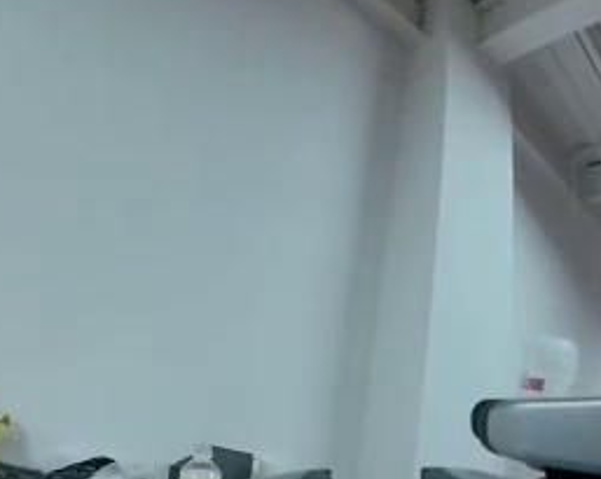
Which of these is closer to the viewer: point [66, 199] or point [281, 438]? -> Point [66, 199]
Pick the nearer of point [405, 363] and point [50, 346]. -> Point [50, 346]
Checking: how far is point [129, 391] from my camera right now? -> 80.4 centimetres
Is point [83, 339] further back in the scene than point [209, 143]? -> No
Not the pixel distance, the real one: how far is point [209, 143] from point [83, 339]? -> 62.1 centimetres
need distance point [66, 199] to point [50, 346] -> 34.7 centimetres
